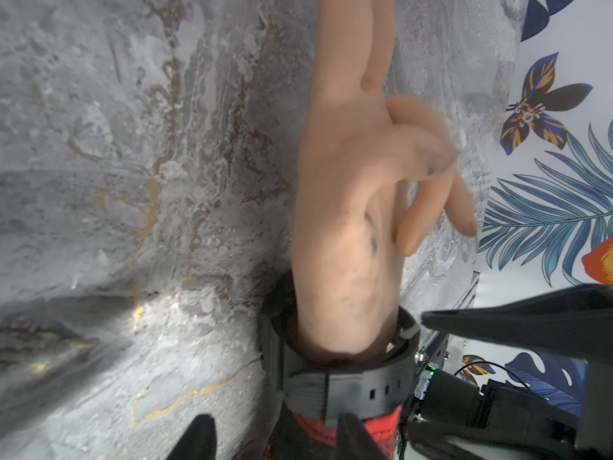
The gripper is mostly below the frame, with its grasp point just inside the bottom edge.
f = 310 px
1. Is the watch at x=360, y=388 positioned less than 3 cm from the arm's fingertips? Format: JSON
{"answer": false}
